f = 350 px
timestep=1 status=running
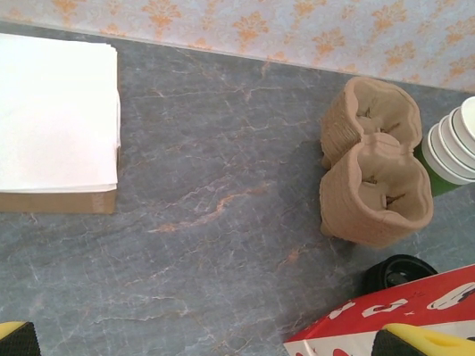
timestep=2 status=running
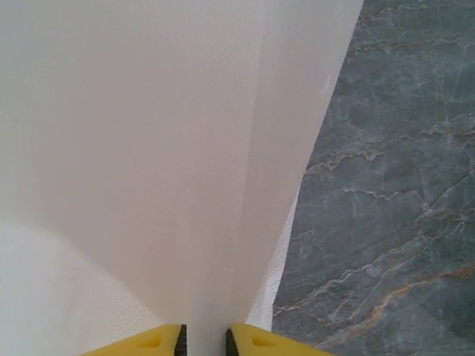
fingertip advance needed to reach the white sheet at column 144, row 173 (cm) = 8.1
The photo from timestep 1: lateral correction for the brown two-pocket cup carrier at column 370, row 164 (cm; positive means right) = +20.0
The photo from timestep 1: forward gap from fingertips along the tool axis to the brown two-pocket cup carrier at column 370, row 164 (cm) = 33.9
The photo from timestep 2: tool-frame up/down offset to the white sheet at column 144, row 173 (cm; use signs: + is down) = -1.7
